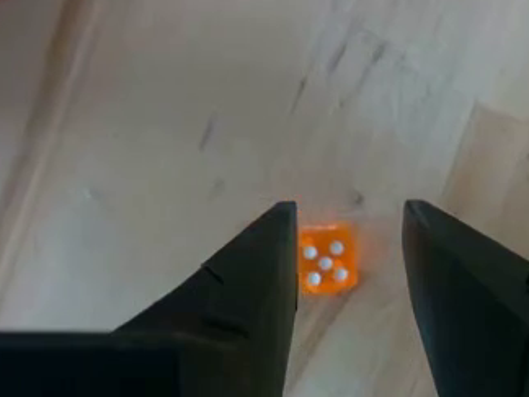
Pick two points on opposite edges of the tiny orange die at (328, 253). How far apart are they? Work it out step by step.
Actual size ≈ 1.6 cm
Edge pixels: (328, 224), (328, 294)
Apparent size = 294 - 224 = 70 px
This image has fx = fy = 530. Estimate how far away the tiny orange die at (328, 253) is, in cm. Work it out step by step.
Depth = focal length · actual size / apparent size = 530 · 1.6 / 70 = 12.1 cm
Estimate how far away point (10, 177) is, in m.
0.127
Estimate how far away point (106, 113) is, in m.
0.128
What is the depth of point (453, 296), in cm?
8.1
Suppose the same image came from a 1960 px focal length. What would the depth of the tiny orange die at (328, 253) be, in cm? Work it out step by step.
Depth = focal length · actual size / apparent size = 1960 · 1.6 / 70 = 44.8 cm
